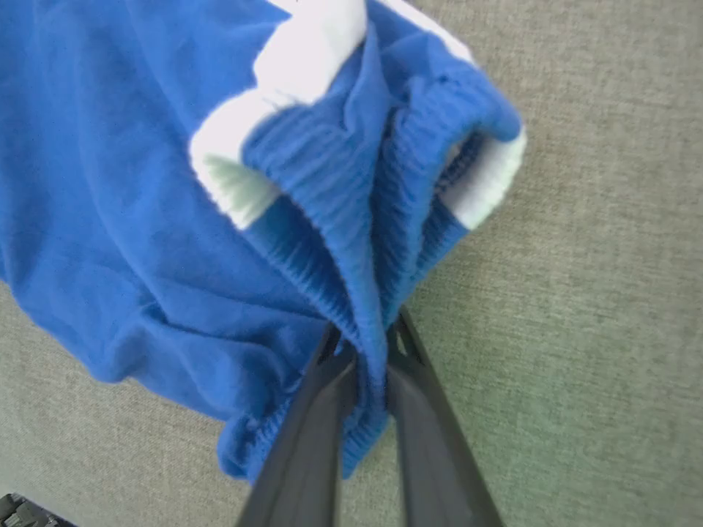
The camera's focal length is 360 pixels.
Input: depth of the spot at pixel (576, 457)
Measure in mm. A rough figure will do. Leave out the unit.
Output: 103
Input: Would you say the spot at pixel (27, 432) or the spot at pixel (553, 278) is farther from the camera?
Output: spot at pixel (27, 432)
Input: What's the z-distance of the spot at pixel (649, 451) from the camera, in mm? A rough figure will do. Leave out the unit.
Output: 97
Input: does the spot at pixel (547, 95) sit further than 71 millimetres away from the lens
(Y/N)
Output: Y.
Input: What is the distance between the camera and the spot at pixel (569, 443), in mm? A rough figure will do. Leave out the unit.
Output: 103
